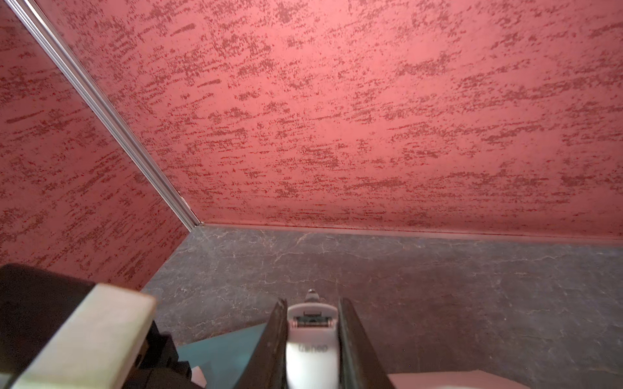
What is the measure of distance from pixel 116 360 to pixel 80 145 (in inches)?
28.03

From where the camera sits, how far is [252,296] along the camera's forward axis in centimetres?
49.2

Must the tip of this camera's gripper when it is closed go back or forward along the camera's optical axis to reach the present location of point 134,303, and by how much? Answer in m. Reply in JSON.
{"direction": "back", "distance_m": 0.020}

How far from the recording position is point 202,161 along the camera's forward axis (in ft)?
1.962

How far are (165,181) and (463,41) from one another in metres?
0.796

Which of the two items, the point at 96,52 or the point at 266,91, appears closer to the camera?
the point at 266,91

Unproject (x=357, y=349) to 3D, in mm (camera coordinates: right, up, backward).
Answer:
(14, -43, -63)

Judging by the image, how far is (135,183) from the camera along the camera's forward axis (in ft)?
2.124

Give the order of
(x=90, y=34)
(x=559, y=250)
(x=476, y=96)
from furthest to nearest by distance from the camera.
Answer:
(x=90, y=34) → (x=559, y=250) → (x=476, y=96)

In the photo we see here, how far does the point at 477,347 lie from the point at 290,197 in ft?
1.425

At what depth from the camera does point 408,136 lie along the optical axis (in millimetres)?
380

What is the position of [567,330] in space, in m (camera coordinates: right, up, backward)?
(0.359, -0.182, -0.302)

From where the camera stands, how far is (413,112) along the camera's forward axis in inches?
13.87

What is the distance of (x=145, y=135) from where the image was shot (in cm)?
60.7

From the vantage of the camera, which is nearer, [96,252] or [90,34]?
[90,34]

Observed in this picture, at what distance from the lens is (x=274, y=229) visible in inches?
25.10

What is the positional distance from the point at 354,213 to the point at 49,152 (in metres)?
0.711

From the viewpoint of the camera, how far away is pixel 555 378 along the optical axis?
0.274 m

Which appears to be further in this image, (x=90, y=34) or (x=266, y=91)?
(x=90, y=34)

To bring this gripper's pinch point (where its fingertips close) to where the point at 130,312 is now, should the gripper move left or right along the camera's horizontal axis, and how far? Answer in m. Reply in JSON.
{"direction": "left", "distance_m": 0.059}

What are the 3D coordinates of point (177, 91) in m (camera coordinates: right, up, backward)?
(-0.285, 0.203, -0.478)

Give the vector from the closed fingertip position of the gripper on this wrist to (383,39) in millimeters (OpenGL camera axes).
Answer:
(106, 250, -213)

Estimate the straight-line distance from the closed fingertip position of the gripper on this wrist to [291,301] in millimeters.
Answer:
396

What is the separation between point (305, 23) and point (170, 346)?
390 millimetres

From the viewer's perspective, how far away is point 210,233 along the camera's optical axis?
71.2 cm

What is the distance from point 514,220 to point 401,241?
205 mm

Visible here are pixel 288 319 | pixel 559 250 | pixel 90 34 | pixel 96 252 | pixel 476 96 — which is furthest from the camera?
pixel 96 252
